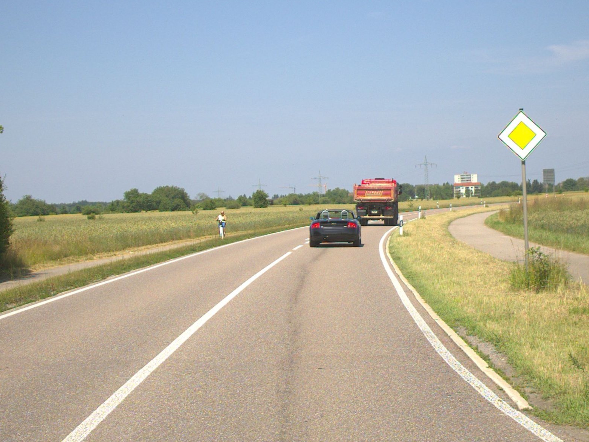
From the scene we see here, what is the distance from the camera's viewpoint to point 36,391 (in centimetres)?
1075

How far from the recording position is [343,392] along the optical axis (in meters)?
10.6

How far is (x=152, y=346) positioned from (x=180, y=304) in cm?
578

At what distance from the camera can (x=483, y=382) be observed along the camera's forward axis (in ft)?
37.1

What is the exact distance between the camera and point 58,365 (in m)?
12.3

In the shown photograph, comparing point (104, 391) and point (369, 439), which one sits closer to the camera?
point (369, 439)

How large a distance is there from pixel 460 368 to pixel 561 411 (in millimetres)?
2293

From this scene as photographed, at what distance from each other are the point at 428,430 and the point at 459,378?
2805 millimetres

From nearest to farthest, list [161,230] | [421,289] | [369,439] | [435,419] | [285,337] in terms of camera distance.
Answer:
[369,439], [435,419], [285,337], [421,289], [161,230]

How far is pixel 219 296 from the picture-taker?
2163 cm

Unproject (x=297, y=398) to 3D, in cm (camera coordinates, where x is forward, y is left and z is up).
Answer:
(1025, -2, -139)

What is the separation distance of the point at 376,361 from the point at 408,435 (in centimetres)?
402

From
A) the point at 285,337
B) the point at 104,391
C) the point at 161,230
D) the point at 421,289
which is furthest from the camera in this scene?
the point at 161,230

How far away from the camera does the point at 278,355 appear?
13.1m

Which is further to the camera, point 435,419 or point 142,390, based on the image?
point 142,390

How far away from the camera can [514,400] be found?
34.1 ft

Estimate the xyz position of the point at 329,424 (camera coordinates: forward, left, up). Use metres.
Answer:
(9.09, -0.25, -1.42)

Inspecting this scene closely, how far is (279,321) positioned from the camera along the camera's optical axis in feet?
55.7

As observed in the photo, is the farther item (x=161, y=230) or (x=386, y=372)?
(x=161, y=230)

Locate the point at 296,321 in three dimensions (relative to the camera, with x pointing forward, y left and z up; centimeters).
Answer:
(1698, -3, -131)

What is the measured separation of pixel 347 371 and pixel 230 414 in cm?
273

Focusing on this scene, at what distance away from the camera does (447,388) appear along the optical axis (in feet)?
35.9

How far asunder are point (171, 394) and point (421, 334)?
545 cm
